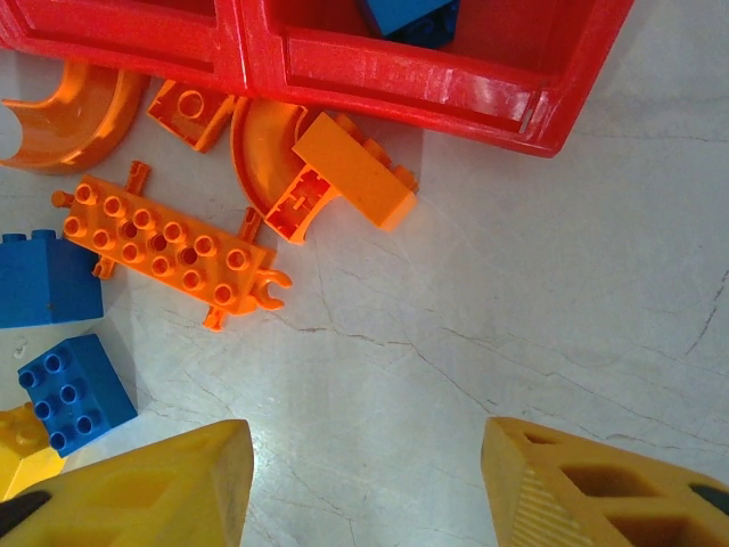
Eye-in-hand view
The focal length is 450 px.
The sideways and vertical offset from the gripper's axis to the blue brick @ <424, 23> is 23 millimeters to the right and 84 millimeters up.
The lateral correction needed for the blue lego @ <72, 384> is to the left.
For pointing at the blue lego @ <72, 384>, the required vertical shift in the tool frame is down.
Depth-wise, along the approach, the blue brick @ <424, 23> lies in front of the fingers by 133 millimeters.
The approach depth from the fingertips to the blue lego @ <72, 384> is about 92 millimeters.
